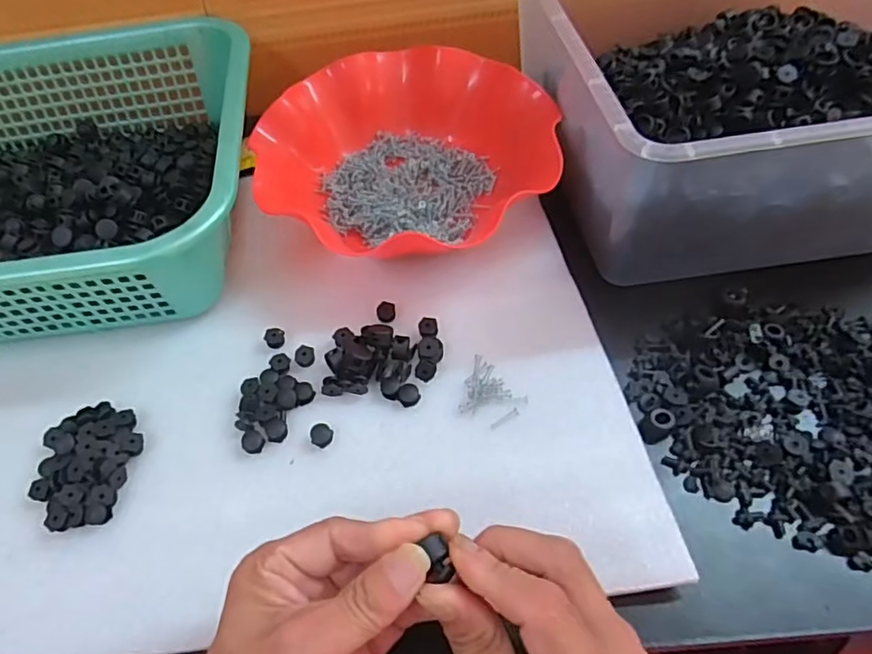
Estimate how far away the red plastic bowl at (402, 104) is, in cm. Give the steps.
Edges: (251, 186), (562, 155)
Actual span ≈ 25.0 cm
Span in the image = sqrt((562 - 251)^2 + (186 - 155)^2) = 313 px
Focal length ≈ 590 px
Depth = focal length * actual span / span in the image = 590 * 25.0 / 313 = 47.1 cm
